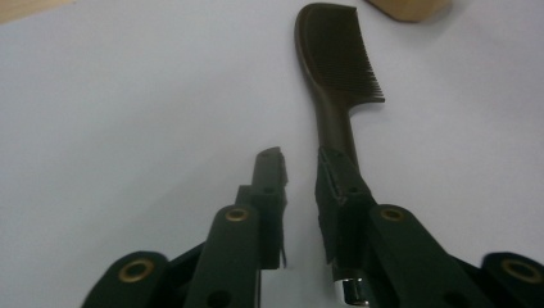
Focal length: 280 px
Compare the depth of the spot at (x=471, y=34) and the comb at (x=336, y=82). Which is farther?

spot at (x=471, y=34)

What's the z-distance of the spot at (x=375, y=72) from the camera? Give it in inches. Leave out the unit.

7.6

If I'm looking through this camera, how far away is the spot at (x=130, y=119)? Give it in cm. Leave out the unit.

16.3

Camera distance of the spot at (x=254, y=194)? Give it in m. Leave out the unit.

0.081

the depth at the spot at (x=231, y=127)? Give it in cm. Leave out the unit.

16.5

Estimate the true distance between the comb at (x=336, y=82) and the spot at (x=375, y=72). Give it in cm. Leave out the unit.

3.7

